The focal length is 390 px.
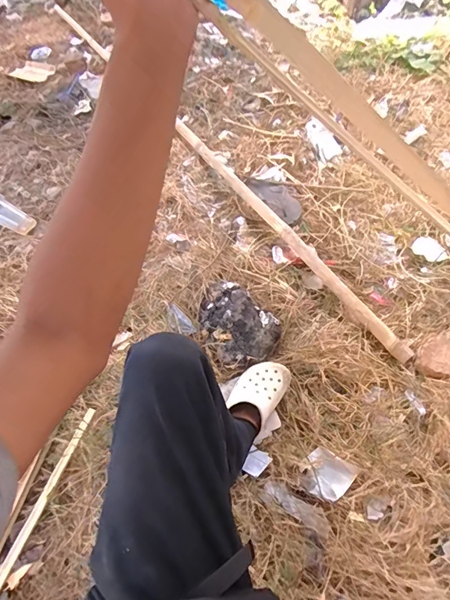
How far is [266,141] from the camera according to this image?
146.4cm

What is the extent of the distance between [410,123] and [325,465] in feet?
4.107

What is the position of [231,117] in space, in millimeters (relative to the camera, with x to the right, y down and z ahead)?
(28, -713, 1589)

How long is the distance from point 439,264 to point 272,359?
1.856ft

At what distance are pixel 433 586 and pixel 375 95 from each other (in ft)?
5.374

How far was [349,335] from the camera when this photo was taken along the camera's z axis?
97.7 centimetres

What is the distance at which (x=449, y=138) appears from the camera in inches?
53.25

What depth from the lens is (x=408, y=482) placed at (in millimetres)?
760

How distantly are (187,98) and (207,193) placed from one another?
572mm

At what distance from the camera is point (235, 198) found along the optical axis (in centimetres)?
131.4

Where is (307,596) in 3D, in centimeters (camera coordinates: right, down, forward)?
(15.2, 54.5, 68.1)

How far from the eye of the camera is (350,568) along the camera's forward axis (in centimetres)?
68.7

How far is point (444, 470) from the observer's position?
0.774 metres

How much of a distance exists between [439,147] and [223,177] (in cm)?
74.0

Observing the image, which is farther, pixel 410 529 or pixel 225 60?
pixel 225 60

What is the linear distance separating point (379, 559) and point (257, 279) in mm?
709

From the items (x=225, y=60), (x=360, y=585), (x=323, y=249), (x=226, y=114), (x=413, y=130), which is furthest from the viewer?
(x=225, y=60)

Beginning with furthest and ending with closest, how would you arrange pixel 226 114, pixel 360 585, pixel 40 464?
pixel 226 114
pixel 40 464
pixel 360 585

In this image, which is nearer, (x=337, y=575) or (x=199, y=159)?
(x=337, y=575)

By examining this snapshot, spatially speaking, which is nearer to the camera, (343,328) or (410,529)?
(410,529)

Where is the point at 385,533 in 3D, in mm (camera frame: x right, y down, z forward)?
(311, 453, 719)

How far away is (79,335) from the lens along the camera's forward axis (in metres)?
0.309

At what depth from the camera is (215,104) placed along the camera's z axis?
1.647 meters
